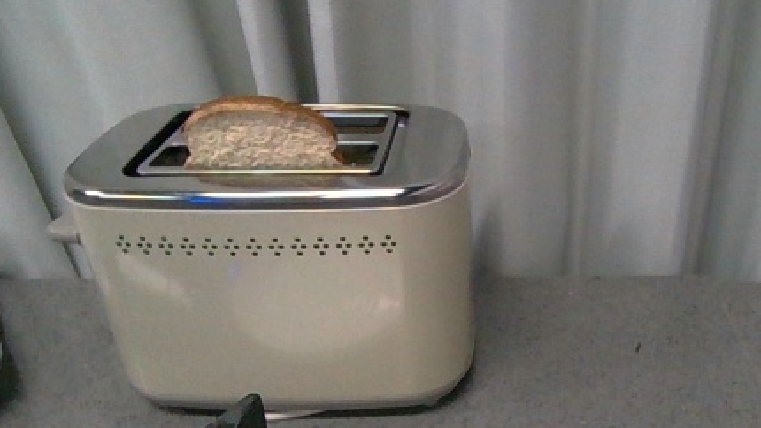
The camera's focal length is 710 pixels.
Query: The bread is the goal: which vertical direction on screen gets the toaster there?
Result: up
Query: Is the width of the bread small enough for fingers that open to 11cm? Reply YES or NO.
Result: YES
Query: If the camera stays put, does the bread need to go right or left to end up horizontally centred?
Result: right
